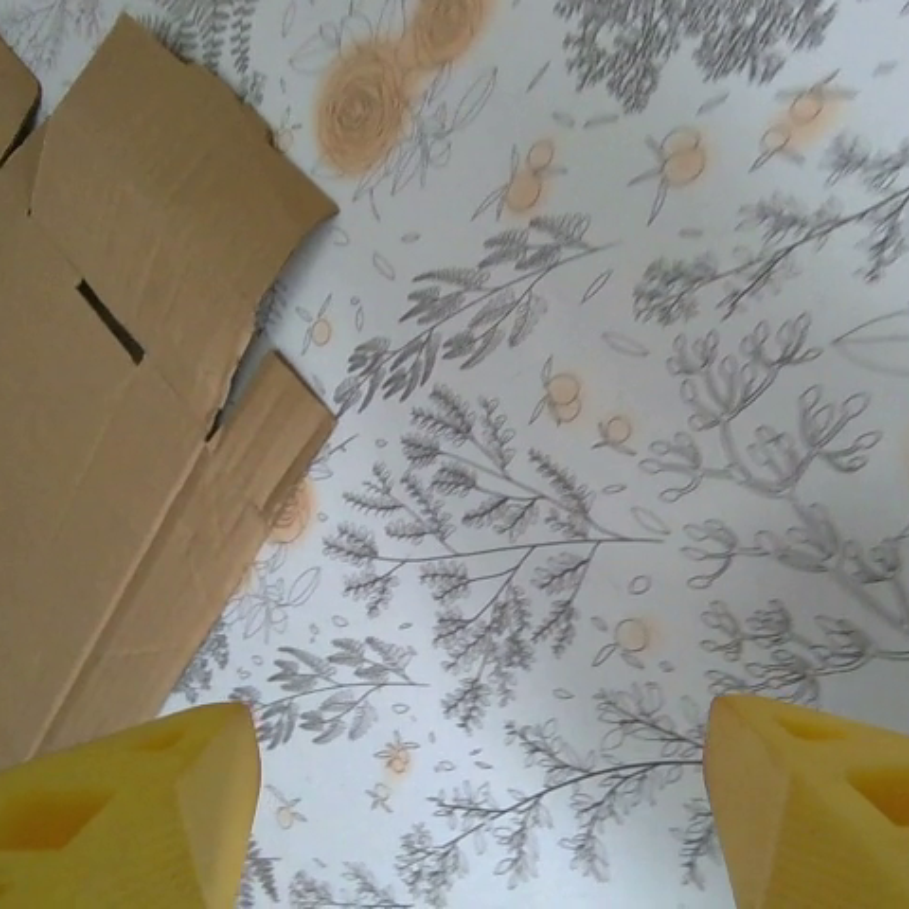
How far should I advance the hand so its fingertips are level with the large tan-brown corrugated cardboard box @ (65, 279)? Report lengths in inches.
10.7 inches
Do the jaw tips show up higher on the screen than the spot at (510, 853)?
yes
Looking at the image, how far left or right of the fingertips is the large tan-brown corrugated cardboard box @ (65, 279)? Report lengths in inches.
left 7.4 inches
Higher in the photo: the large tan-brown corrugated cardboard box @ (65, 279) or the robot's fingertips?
the large tan-brown corrugated cardboard box @ (65, 279)
